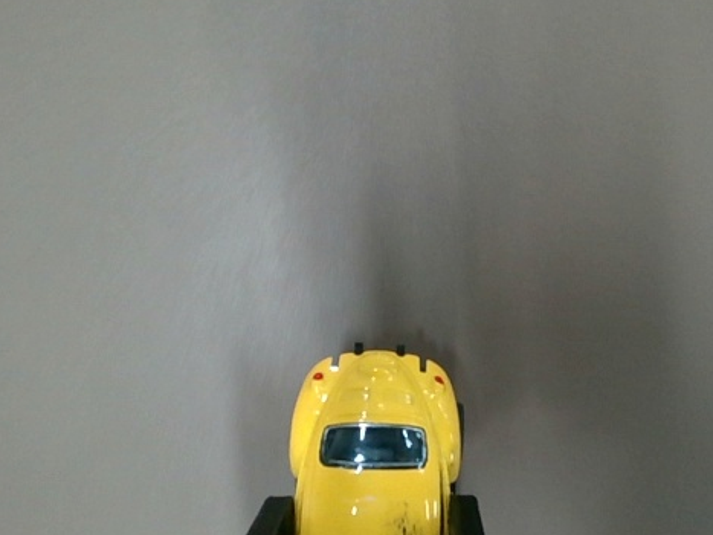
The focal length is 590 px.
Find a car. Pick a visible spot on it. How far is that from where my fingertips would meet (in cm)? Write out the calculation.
Where the fingertips would meet: at (369, 528), depth: about 16.4 cm
Car: at (376, 436), depth: about 14.4 cm
Ahead = object depth - fingertip depth = 14.4 - 16.4 = -2.0 cm
Right of the fingertips: about 0.3 cm
Down from the fingertips: about -3.0 cm
Distance = sqrt(ahead^2 + right^2 + down^2) = sqrt((-2.0)^2 + 0.3^2 + (-3.0)^2) = 3.6 cm
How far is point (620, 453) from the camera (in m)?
0.21
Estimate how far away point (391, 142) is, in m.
0.20
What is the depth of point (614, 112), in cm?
20.4
